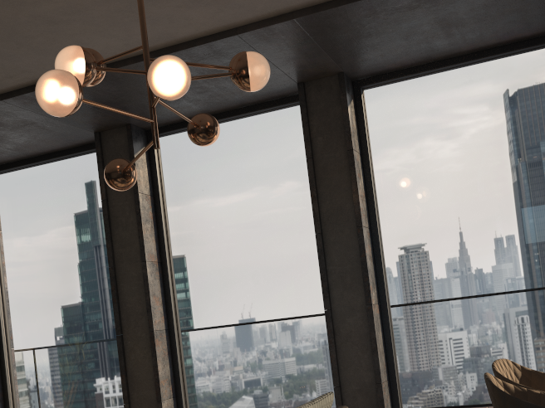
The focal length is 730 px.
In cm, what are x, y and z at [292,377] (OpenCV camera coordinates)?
(16, 144, 599)

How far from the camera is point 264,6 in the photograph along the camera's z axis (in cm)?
462

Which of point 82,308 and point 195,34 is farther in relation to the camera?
point 82,308

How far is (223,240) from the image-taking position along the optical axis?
20.8ft

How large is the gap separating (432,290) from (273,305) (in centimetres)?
132

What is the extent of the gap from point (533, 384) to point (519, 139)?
7.86 feet

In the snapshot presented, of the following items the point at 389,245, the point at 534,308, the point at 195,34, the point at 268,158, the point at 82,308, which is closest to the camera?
the point at 195,34

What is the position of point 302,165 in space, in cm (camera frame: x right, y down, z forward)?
(25, -31, 617)

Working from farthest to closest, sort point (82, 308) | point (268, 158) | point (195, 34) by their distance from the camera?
1. point (82, 308)
2. point (268, 158)
3. point (195, 34)

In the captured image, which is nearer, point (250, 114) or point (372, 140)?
point (372, 140)

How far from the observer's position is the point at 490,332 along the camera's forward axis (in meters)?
5.47

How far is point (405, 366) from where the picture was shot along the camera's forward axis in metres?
5.67

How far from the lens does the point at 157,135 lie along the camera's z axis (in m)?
3.63

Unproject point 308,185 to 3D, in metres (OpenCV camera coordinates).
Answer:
(0.30, -0.15, 6.13)

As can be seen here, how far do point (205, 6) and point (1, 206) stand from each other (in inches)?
148

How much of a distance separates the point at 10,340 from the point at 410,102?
438cm

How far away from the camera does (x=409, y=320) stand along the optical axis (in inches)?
224

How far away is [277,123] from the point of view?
629 centimetres

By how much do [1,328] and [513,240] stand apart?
4822 millimetres

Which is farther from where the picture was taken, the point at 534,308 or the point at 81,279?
the point at 81,279

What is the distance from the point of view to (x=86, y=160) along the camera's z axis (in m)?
6.95

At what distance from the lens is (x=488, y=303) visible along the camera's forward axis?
5502mm

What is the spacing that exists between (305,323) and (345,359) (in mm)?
562
